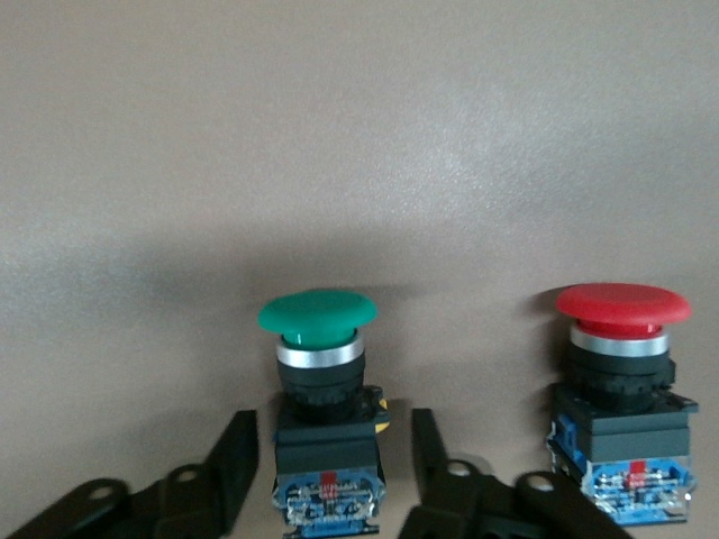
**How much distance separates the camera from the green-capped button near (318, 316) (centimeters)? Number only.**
13.6

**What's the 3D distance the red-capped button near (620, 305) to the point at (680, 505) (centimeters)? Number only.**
6.7

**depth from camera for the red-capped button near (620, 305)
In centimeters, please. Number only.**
13.6

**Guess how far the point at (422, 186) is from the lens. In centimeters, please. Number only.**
15.4

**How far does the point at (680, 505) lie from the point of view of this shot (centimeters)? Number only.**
13.8

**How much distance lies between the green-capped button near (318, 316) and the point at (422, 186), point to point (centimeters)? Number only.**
5.9

